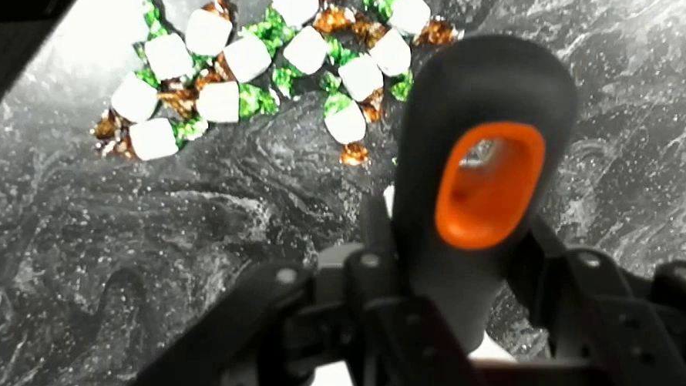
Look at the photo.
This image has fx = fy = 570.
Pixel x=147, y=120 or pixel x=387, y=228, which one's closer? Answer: pixel x=387, y=228
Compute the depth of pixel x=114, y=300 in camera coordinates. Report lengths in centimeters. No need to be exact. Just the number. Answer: 35
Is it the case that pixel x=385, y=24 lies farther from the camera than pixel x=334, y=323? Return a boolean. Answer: True
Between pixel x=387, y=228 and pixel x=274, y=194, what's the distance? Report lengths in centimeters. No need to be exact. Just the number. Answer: 20
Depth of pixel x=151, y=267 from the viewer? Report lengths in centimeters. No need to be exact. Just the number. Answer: 34
